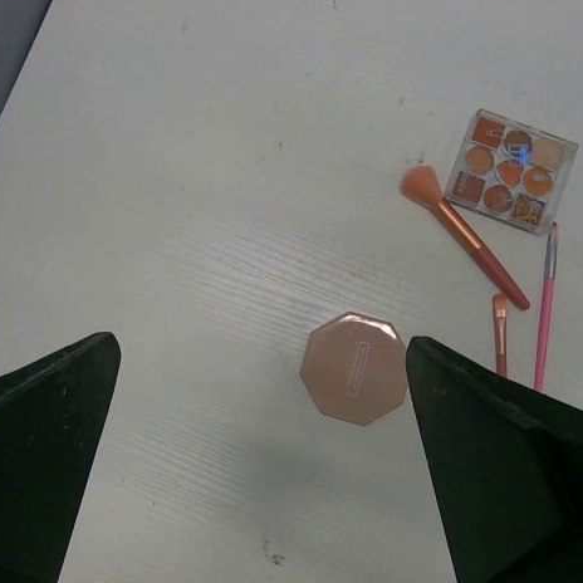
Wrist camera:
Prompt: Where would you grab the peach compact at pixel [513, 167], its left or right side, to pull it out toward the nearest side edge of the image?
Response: Right.

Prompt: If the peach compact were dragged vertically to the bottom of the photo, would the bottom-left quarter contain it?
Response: No.

